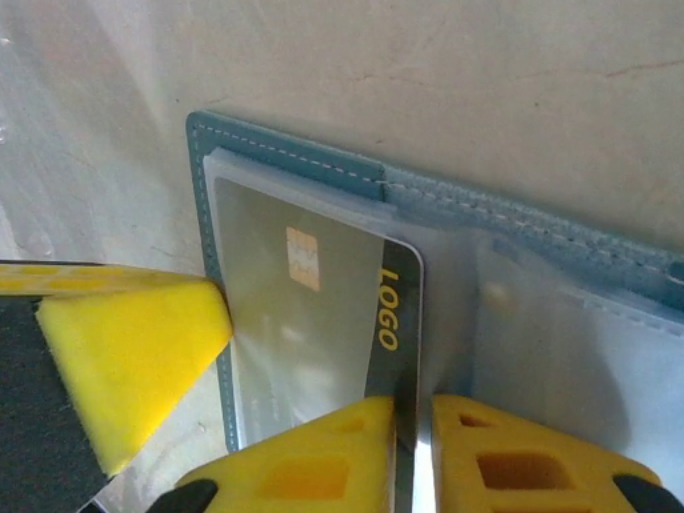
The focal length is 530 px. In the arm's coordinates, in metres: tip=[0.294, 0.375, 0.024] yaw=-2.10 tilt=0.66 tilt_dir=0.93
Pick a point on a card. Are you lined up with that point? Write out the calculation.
Card: at (316, 319)
Spot straight below the gripper: (425, 411)
Error right in the image ≈ -0.028 m
Error up in the image ≈ 0.009 m
Image right, in the arm's axes = (cos(yaw), sin(yaw)) = (cos(-2.10), sin(-2.10)) = (-0.505, -0.863)
Image up, in the arm's axes = (-sin(yaw), cos(yaw)) = (0.863, -0.505)
Move = error right × image right + error up × image up = -0.028 × (-0.505, -0.863) + 0.009 × (0.863, -0.505) = (0.022, 0.020) m
Target = tip + move = (0.294, 0.375) + (0.022, 0.020) = (0.316, 0.395) m
Distance to move = √(0.022² + 0.020²) = 0.030 m
Lined up (within 0.02 m)? 0.030 ≥ 0.02, so no
